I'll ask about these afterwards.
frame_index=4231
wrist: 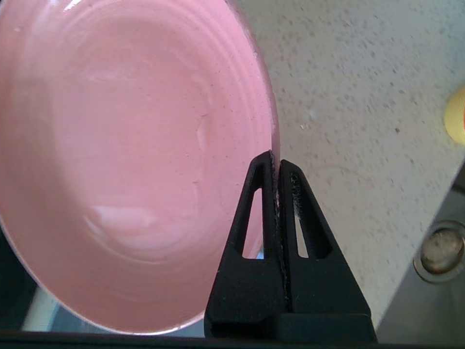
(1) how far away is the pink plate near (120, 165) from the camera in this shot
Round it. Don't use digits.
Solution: Nineteen centimetres
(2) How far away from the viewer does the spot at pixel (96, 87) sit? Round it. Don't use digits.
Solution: Nineteen centimetres
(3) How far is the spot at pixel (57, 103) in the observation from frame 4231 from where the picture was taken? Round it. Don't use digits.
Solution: Nineteen centimetres
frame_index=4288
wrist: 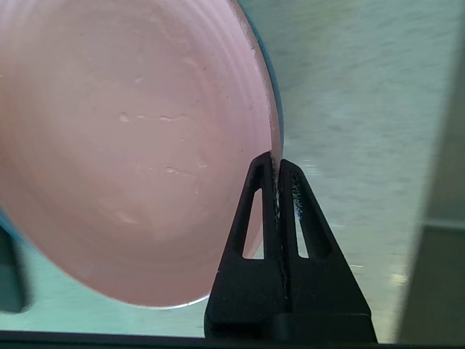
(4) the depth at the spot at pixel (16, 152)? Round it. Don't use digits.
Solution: Nineteen centimetres
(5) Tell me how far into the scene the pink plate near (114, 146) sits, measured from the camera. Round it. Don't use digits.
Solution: Nineteen centimetres
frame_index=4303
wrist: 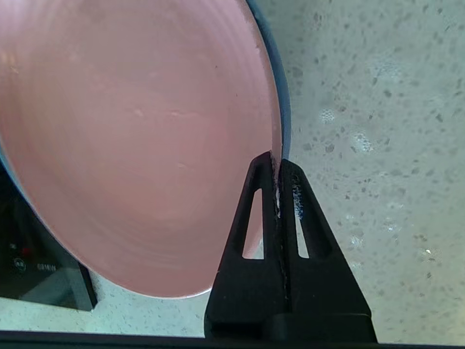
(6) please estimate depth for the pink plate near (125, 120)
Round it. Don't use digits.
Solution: Nineteen centimetres
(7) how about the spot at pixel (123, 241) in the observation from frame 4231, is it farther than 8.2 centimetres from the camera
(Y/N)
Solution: Y
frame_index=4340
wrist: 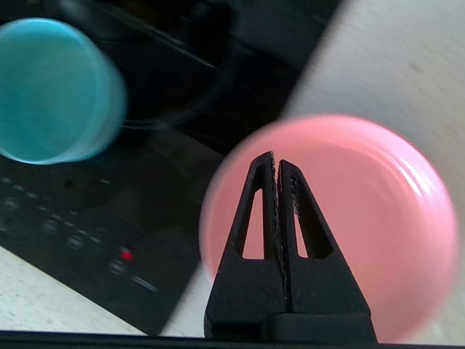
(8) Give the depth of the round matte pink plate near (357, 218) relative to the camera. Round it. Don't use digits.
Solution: Twenty-seven centimetres
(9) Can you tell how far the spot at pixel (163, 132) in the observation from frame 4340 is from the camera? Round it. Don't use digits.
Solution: Thirty centimetres
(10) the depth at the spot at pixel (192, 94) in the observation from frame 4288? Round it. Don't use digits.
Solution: Seventeen centimetres
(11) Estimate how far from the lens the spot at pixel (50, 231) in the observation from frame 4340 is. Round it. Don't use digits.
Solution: Thirty-two centimetres
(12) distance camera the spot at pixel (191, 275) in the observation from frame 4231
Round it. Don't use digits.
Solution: Seventeen centimetres
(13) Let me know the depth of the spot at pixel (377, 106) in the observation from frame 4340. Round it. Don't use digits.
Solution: Twenty-seven centimetres
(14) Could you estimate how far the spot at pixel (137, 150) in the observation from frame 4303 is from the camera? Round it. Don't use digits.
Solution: Nineteen centimetres
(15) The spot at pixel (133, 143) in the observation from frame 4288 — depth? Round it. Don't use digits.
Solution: Nineteen centimetres
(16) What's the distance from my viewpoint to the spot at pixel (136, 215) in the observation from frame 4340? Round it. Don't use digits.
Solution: Thirty-one centimetres
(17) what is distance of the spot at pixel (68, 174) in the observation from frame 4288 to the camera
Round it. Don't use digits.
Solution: Twenty centimetres
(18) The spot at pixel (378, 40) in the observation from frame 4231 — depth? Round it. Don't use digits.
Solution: Twenty-three centimetres
